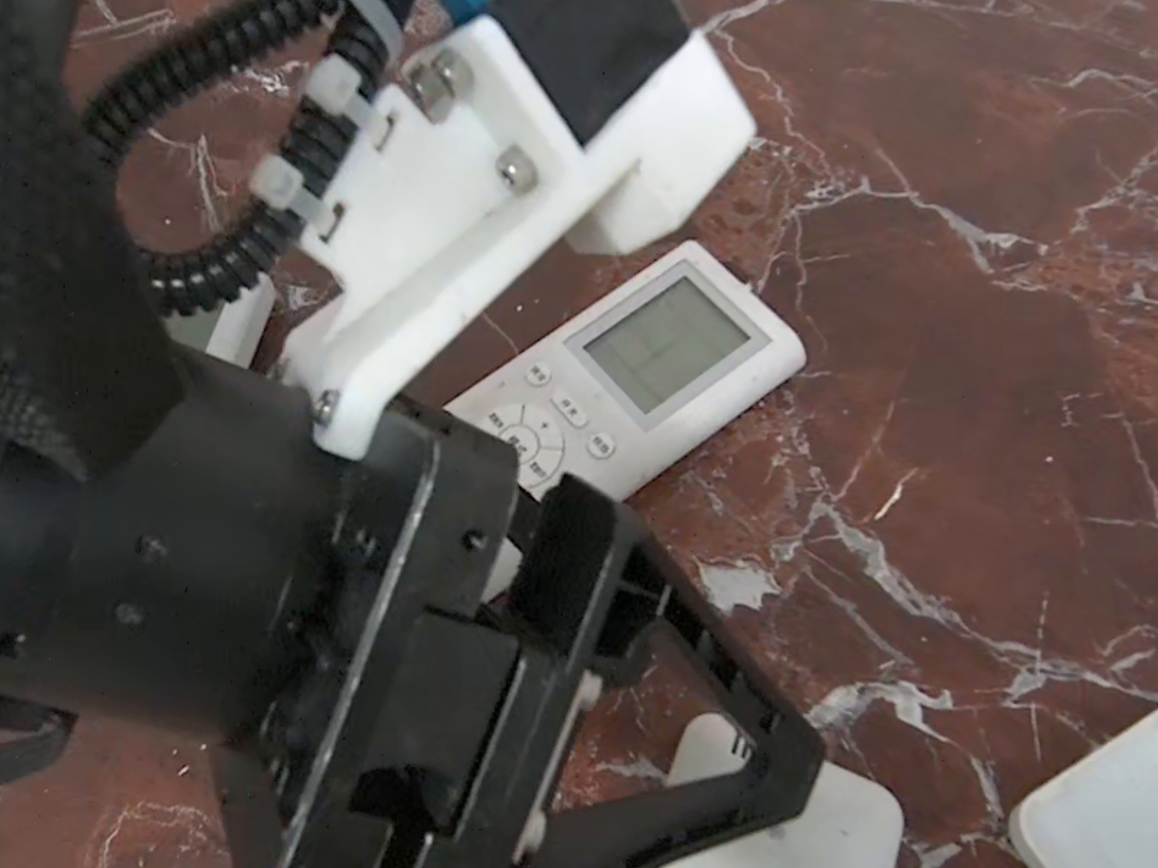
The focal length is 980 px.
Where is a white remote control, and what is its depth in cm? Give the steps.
Location: (672, 356)
Edge pixels: (580, 313), (683, 456)
Apparent span = sqrt((683 - 580)^2 + (456 - 313)^2) = 176 px
True span ≈ 5.3 cm
Distance = focal length * true span / apparent span = 980 * 5.3 / 176 = 29.5 cm
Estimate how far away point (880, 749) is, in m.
0.25
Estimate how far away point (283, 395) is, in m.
0.15
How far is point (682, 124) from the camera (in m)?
0.16
